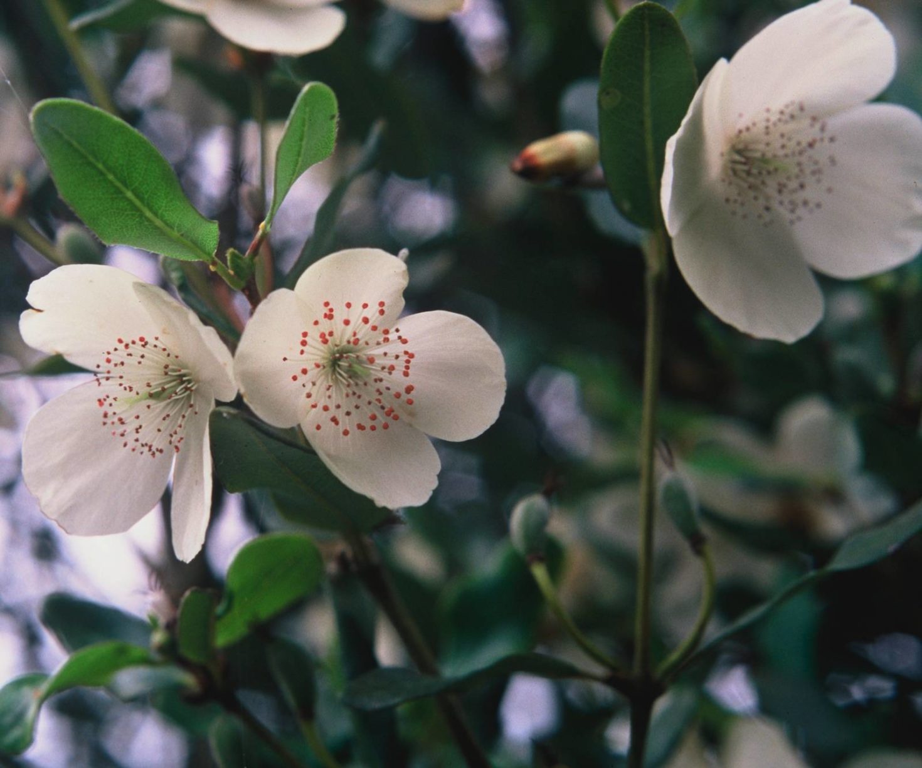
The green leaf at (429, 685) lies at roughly 263 mm from the camera.
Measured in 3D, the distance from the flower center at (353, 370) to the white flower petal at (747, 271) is 77 mm.
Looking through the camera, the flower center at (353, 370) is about 257 mm away.
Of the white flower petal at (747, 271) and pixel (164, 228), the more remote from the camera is the white flower petal at (747, 271).
